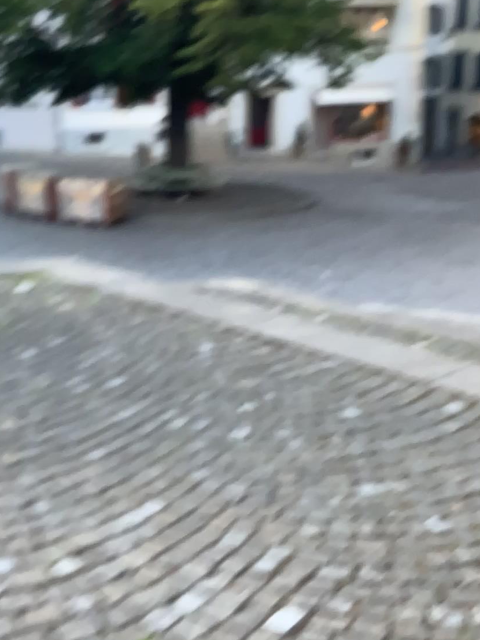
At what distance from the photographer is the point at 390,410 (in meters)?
3.60

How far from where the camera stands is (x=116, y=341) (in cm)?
452

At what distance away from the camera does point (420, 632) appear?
7.16 ft

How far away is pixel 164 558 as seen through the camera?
2574 millimetres

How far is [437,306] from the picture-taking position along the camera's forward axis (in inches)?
181

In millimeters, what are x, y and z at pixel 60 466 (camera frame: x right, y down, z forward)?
(-610, 500, 3195)

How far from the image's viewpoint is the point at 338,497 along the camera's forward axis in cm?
290

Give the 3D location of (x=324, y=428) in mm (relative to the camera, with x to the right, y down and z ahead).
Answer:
(312, 398, 3451)

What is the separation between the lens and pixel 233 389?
389cm

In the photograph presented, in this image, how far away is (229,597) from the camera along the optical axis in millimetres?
2365

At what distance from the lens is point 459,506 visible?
9.23 ft

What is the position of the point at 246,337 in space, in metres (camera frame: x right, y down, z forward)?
(0.03, 0.08, 4.56)
